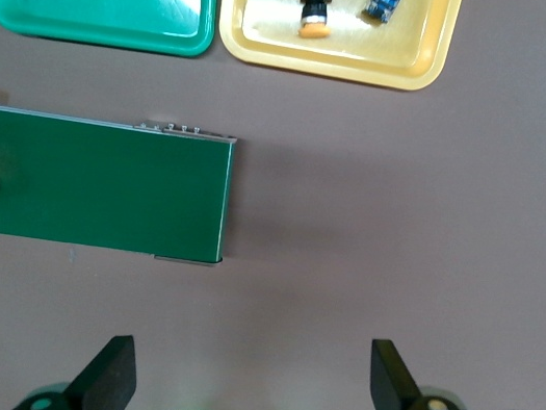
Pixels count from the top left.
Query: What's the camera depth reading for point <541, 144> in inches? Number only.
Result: 20.4
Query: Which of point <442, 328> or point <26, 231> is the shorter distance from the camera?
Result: point <26, 231>
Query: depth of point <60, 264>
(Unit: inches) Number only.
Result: 22.8
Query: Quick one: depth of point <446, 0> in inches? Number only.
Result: 17.7
